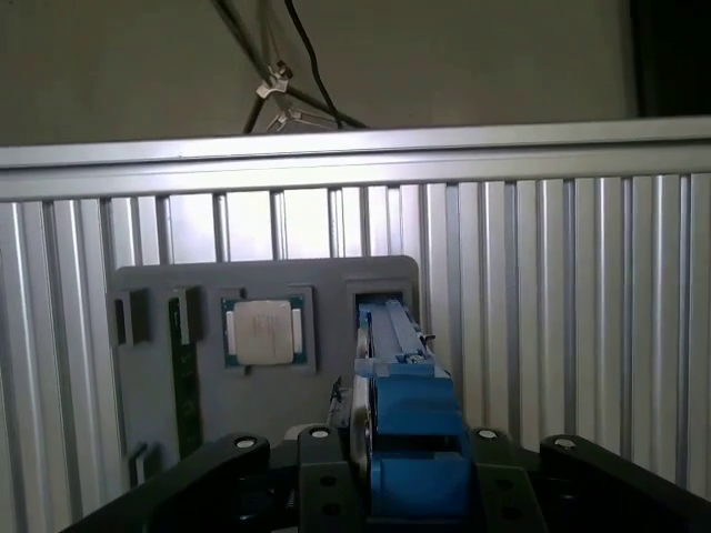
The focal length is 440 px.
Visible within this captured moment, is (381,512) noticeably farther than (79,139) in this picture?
No

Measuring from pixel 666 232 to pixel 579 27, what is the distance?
997 mm

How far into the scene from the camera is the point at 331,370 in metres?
0.30

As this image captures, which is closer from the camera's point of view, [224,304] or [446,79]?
[224,304]

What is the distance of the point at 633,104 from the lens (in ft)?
3.44

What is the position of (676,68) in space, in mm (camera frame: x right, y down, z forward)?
(707, -446, 956)

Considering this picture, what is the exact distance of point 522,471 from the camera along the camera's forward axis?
87 mm

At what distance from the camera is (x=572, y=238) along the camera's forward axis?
300 mm

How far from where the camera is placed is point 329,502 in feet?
0.25

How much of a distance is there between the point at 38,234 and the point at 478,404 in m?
0.33

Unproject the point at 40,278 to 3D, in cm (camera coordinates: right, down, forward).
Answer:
(-22.2, 0.6, 30.1)

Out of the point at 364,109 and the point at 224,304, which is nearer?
the point at 224,304

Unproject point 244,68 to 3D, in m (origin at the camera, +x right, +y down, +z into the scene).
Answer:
(-0.278, -0.494, 1.065)

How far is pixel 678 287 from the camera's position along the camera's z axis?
0.30 meters

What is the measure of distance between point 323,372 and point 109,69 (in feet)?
3.71

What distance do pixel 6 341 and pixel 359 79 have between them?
0.94 metres

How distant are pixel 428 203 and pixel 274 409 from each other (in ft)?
0.58

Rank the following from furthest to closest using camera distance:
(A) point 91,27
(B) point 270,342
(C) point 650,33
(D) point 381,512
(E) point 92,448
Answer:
(A) point 91,27, (C) point 650,33, (E) point 92,448, (B) point 270,342, (D) point 381,512

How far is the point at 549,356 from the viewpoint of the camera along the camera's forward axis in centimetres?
30.4

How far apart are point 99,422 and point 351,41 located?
3.307 ft

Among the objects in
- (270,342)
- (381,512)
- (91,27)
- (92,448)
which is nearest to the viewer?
(381,512)

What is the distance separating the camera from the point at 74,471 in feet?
1.02

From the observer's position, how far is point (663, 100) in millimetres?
974
